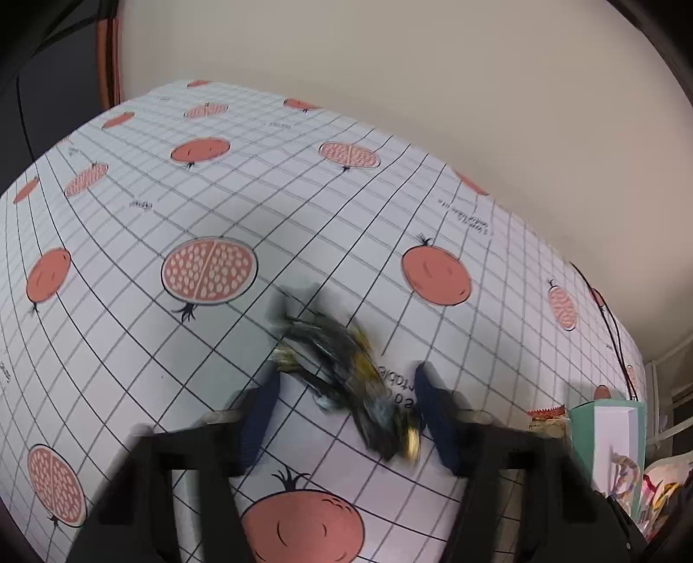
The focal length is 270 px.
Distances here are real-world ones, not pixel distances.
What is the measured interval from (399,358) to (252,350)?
0.303 feet

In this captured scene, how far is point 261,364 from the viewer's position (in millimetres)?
145

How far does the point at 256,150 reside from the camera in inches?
9.94

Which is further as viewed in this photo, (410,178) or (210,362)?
(410,178)

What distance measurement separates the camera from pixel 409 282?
0.665 ft

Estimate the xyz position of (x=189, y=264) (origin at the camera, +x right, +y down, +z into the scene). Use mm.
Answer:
(-111, -24, 165)

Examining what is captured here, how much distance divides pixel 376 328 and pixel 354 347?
0.088ft

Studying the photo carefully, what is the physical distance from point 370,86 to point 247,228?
33.0 cm

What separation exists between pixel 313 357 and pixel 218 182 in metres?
0.19

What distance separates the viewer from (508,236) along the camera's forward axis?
282mm

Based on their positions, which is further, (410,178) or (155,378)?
(410,178)

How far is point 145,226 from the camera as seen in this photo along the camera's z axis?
171 millimetres

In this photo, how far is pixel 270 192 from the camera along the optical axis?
0.721 ft

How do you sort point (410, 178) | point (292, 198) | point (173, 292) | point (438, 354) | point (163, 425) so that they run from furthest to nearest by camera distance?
point (410, 178) > point (292, 198) > point (438, 354) > point (173, 292) > point (163, 425)

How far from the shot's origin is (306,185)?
0.23 metres

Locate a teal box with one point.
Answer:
[607, 416]

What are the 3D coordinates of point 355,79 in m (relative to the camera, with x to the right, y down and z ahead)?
(0.017, -0.352, 0.322)

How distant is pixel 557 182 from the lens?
277 mm
